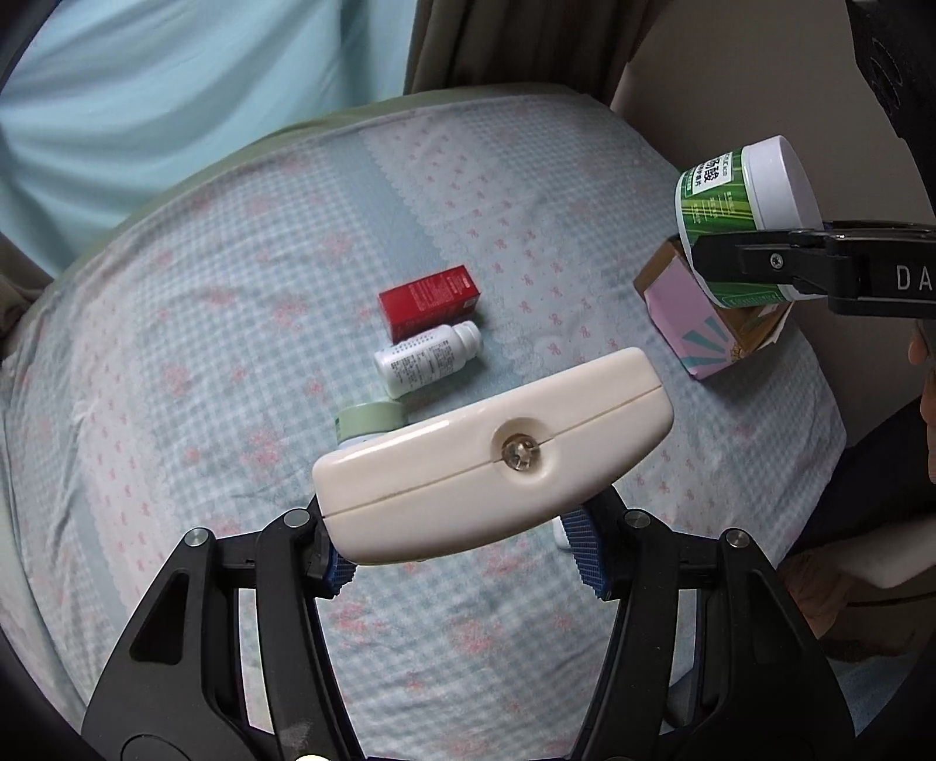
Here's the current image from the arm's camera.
Hey, how wide's the small white bottle @ (437, 352)? In centimetres, please. Round it.
5 cm
Estimate the actual length of the small white bottle @ (437, 352). In centimetres, please. Round it.
11 cm
What distance is the small white bottle @ (437, 352) from the camera at? In centimetres, please. Round it.
34 cm
In three-dimensional space, how far apart are the box @ (709, 336) and the small white bottle @ (437, 352)? In centimetres, please. Round it.
32 cm
How much distance separates the camera from the box @ (709, 336)? In centimetres, please. Round it.
37 cm
